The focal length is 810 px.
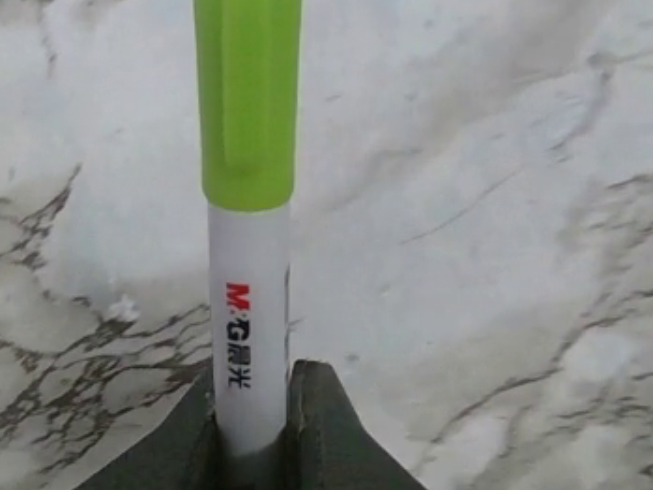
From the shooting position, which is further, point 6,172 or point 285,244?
point 6,172

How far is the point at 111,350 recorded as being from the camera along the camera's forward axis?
0.572ft

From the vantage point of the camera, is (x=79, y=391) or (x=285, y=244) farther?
(x=79, y=391)

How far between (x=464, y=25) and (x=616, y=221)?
0.063 meters

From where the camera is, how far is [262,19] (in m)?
0.085

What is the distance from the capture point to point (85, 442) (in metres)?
0.173

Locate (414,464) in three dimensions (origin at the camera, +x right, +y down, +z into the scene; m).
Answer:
(0.021, 0.053, 0.194)

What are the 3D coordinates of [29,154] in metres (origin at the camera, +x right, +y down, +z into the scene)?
(-0.063, -0.019, 0.170)

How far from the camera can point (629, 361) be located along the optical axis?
0.692 ft

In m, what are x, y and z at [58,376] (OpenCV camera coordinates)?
(-0.057, 0.028, 0.171)

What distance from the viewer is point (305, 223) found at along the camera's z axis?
0.186 meters

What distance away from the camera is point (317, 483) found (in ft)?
0.285

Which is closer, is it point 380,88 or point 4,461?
point 4,461

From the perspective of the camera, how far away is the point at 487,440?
0.655ft

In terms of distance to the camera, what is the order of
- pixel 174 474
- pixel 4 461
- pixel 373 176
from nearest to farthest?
1. pixel 174 474
2. pixel 4 461
3. pixel 373 176

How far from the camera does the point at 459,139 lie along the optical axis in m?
0.197

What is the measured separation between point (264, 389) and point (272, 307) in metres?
0.012

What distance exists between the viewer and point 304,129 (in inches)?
7.33

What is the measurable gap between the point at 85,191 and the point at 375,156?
6.6cm

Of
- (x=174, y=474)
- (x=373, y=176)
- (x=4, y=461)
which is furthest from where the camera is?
(x=373, y=176)

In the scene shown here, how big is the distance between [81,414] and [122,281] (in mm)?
30

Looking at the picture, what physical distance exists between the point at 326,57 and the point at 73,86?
57 mm

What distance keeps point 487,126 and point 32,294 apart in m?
0.112
